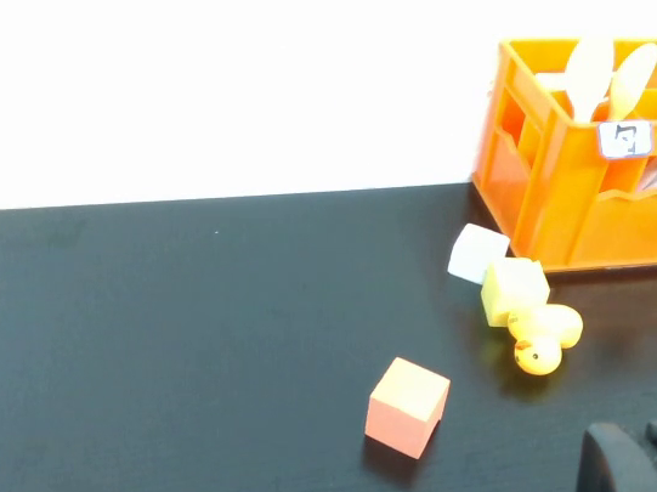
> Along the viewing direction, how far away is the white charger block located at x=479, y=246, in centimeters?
about 55.7 cm
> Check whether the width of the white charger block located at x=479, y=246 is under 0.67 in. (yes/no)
no
